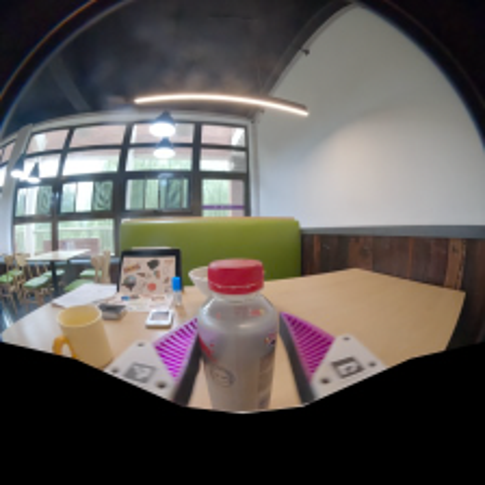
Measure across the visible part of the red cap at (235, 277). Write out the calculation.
True span ≈ 3.6 cm
Edges: (208, 277), (263, 277)
Span in pixels = 263 − 208 = 55 px
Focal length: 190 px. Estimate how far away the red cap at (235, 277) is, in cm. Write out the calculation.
Depth = focal length × true span / span in pixels = 190 × 3.6 / 55 = 12.4 cm
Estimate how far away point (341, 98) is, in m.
0.91
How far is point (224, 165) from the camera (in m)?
3.02
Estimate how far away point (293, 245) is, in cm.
142.5
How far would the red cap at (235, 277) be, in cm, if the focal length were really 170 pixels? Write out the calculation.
Depth = focal length × true span / span in pixels = 170 × 3.6 / 55 = 11.1 cm
